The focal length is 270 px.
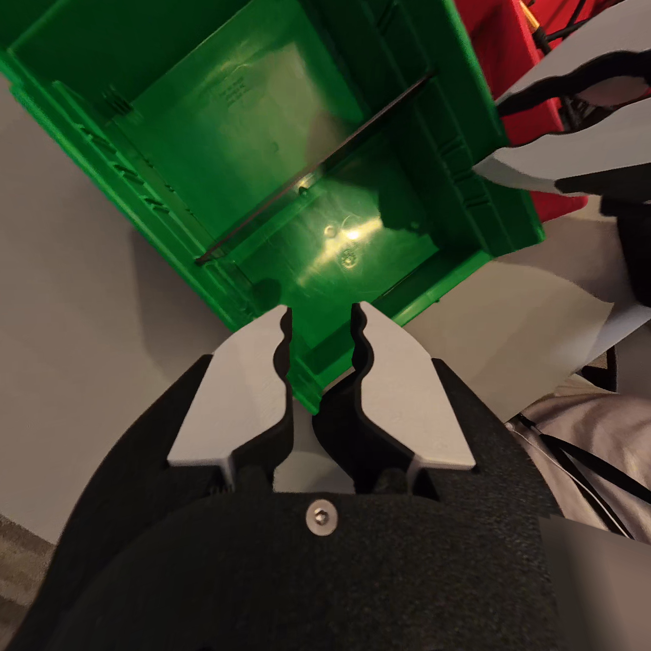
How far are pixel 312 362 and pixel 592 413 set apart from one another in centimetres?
35.4

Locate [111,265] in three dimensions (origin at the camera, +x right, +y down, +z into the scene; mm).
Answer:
(-193, -54, 246)

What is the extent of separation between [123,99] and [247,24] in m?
0.112

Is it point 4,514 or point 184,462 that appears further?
point 4,514

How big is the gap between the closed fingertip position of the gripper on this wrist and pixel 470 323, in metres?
0.247

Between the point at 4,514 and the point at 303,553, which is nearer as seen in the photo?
the point at 303,553

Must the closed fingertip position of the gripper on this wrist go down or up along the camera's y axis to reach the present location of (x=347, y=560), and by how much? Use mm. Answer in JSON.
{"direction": "down", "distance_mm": 46}

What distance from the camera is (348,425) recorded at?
1.013ft

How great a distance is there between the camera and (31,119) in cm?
21.1

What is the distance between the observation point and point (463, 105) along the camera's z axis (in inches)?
6.85

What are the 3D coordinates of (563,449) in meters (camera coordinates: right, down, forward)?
(0.278, 0.145, 0.320)

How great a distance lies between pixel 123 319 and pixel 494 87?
1.180ft

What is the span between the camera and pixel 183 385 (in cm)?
8.1

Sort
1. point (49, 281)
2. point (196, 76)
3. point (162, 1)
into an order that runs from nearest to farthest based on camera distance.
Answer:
point (162, 1) < point (196, 76) < point (49, 281)

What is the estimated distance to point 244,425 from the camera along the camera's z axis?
70 mm

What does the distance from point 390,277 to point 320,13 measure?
0.222 metres

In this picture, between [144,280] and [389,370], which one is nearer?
[389,370]

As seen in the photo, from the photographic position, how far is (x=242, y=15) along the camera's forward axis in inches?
8.32

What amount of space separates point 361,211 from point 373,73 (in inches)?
3.95

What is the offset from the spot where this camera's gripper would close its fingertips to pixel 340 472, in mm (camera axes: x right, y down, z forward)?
(21, 195, 204)

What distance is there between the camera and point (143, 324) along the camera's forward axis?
0.264 m

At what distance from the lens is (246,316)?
200mm

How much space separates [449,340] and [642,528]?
0.235 metres

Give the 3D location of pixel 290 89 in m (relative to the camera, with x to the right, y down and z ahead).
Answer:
(-0.029, -0.198, 0.229)

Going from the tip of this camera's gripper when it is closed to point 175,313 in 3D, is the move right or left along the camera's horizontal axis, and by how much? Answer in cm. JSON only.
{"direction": "left", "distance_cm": 14.5}

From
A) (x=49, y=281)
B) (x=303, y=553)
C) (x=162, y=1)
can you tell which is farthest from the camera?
(x=49, y=281)

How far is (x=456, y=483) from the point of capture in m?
0.058
